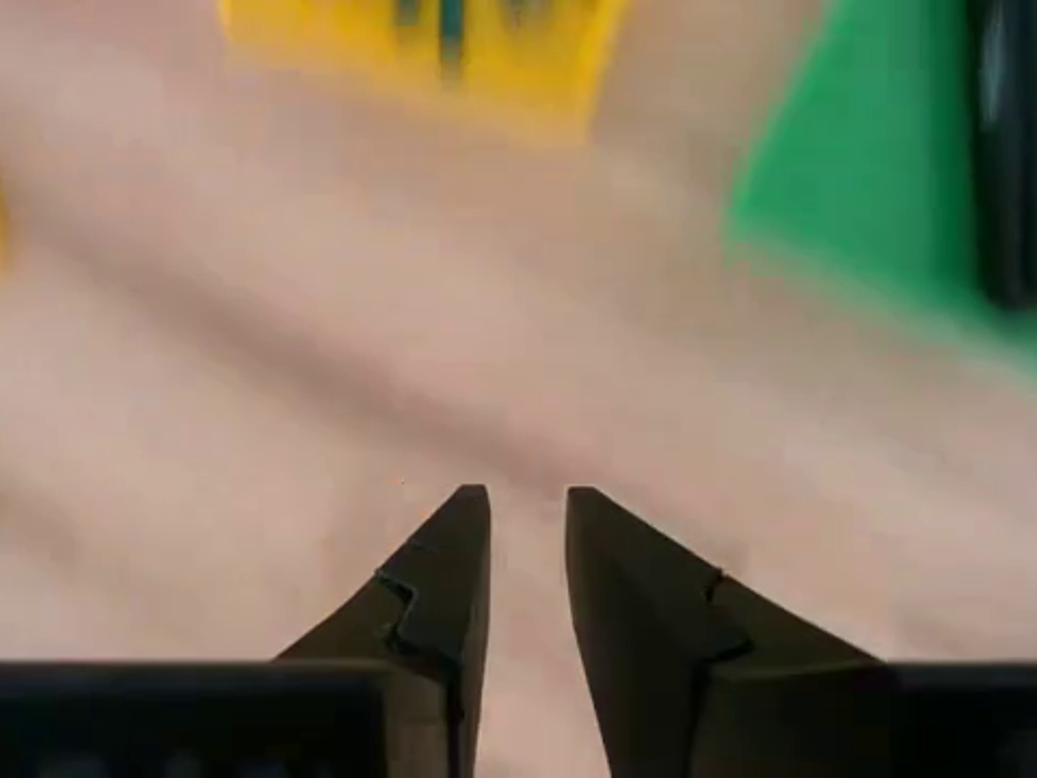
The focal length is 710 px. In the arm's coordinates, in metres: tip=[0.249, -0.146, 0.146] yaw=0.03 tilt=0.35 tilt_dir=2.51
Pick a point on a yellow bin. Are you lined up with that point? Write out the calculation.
Yellow bin: pixel (500, 61)
Going straight down, the gripper lands at: (613, 385)
Error right in the picture ≈ -0.041 m
Error up in the picture ≈ 0.110 m
Picture right, in the arm's axes = (cos(yaw), sin(yaw)) = (cos(0.03), sin(0.03)) = (1.000, 0.030)
Picture up, in the arm's axes = (-sin(yaw), cos(yaw)) = (-0.030, 1.000)
Move = error right * picture right + error up * picture up = -0.041 * (1.000, 0.030) + 0.110 * (-0.030, 1.000) = (-0.044, 0.109) m
Target = tip + move = (0.249, -0.146) + (-0.044, 0.109) = (0.205, -0.037) m
Distance to move = sqrt((-0.044)^2 + 0.109^2) = 0.118 m
Lined up (within 0.02 m)? 0.118 >= 0.02, so no
